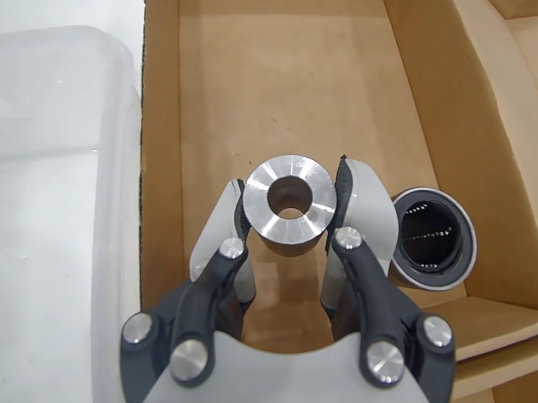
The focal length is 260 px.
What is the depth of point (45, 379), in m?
0.15
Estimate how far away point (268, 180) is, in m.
0.11
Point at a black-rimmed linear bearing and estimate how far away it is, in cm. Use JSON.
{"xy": [432, 237], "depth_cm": 14.0}
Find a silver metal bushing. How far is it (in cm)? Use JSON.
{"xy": [315, 202], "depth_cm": 10.7}
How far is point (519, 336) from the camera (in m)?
0.12
